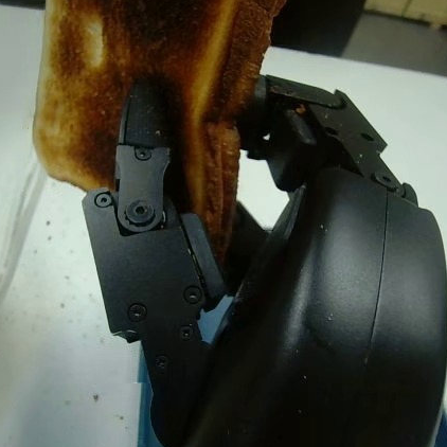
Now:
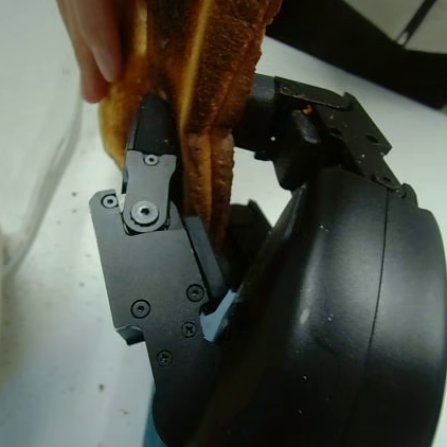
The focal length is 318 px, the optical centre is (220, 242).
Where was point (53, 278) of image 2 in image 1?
[36, 303]
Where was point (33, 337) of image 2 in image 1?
[23, 361]
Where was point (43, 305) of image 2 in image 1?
[30, 330]
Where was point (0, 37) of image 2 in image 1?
out of view
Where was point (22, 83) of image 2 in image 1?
out of view
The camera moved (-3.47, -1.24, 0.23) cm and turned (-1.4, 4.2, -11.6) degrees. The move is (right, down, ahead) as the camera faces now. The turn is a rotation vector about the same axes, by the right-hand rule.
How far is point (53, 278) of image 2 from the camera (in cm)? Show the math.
In image 1: (36, 303)
Lens distortion: small
Corrected for the turn = (36, 303) rotated by (1.4, -4.2, 11.6) degrees = (-4, 255)
Parallax in x = -4 − 53 = -57 px
Pixels from centre = -4 − 220 = -224 px
Depth = (focal length × move right − pixels from centre × move ahead) / parallax = (318 × (-3.47) − (-224) × 0.23) / (-57) = (-1103.46 − (-51.52)) / (-57) = -1051.94 / (-57) = 18.5 cm
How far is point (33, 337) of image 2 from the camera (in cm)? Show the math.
In image 1: (23, 361)
Lens distortion: small
Corrected for the turn = (23, 361) rotated by (1.4, -4.2, 11.6) degrees = (-30, 312)
Parallax in x = -30 − 33 = -63 px
Pixels from centre = -30 − 220 = -250 px
Depth = (focal length × move right − pixels from centre × move ahead) / parallax = (318 × (-3.47) − (-250) × 0.23) / (-63) = (-1103.46 − (-57.5)) / (-63) = -1045.96 / (-63) = 16.6 cm
